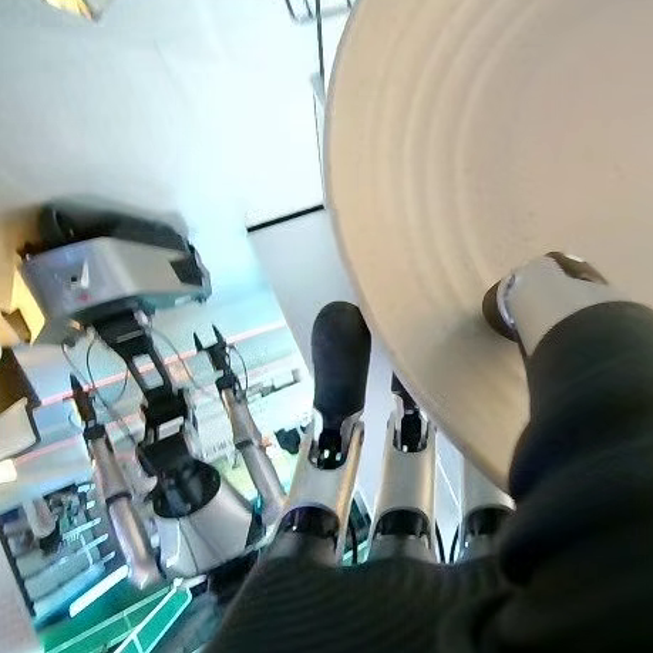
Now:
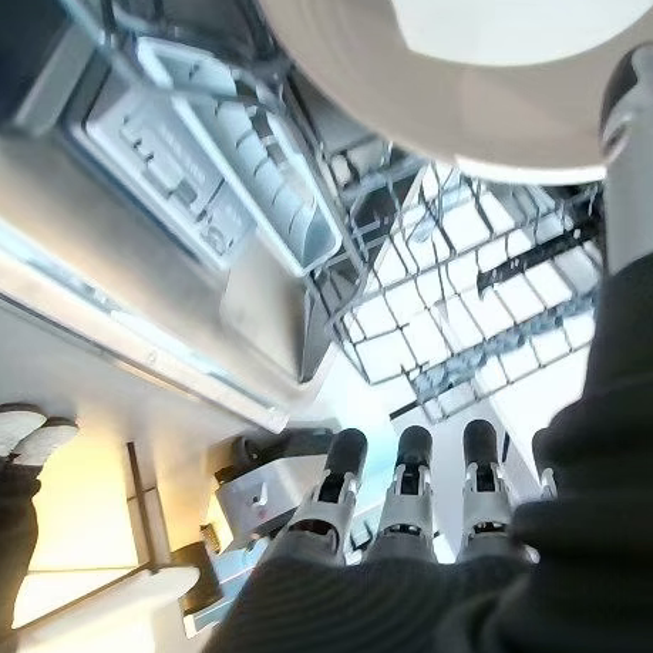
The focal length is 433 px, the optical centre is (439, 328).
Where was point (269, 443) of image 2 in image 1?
[90, 222]
